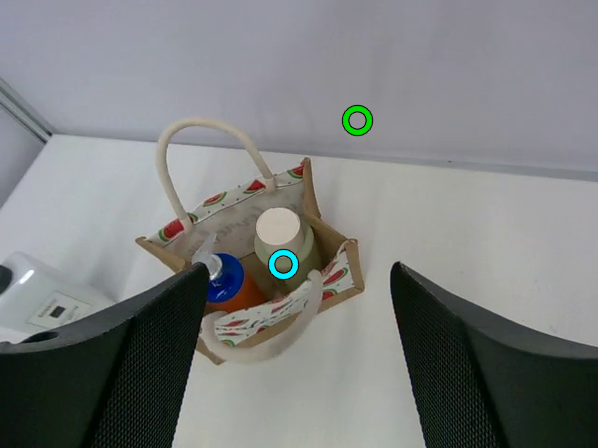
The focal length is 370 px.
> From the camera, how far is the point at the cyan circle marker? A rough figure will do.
The point at the cyan circle marker sits 40 cm from the camera.
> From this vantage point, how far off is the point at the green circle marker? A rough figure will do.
Relative to the camera, the point at the green circle marker sits at a depth of 55 cm.
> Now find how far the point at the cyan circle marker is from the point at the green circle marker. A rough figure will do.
The direct distance between the point at the green circle marker and the point at the cyan circle marker works out to 27 cm.
